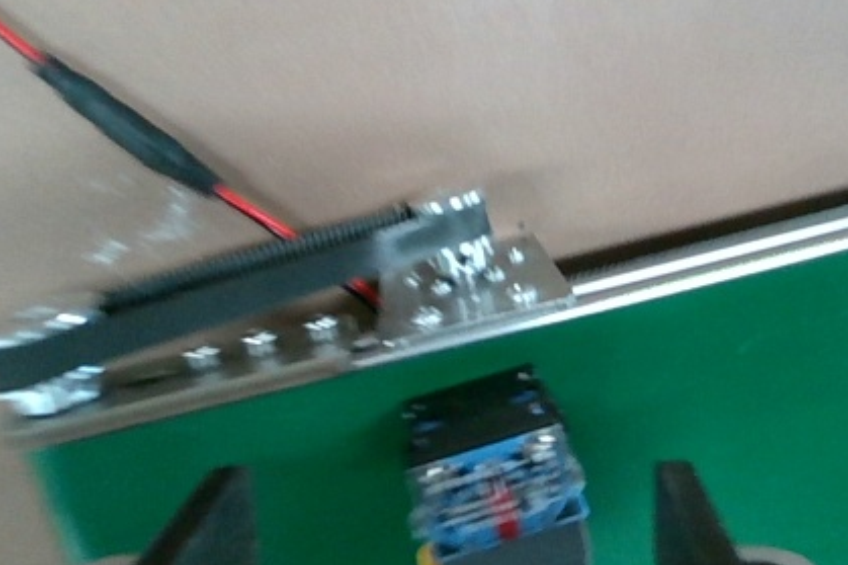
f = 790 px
How far away does the yellow-capped button at column 494, row 499 sit from the point where this was shot? I need it in inches.
about 6.4 inches
Gripper-to-yellow-capped button at column 494, row 499 alignment offset, please. I need it in inches.
0.3 inches right / 0.0 inches down
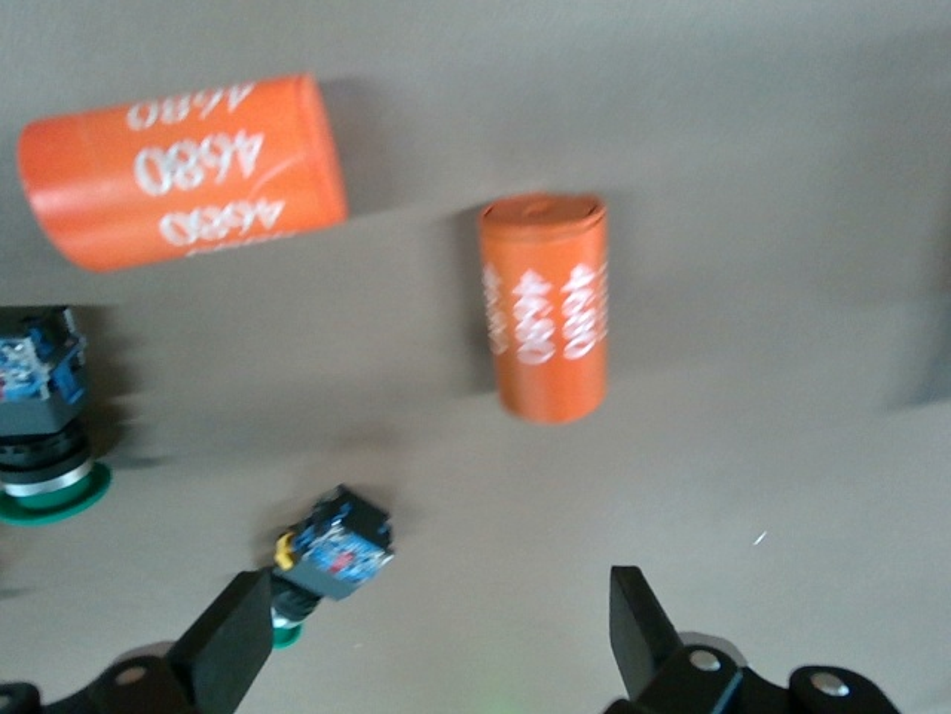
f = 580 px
How far away does the green-capped button at column 330, row 555 sit from the point where this was shot? I need it in inches.
about 10.2 inches
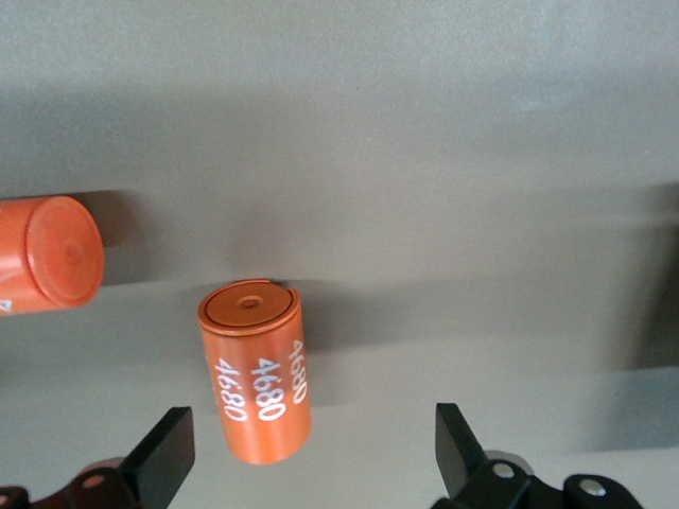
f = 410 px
How far away does the orange cylinder sit from the point where this was shot? I need it in inches.
about 6.9 inches
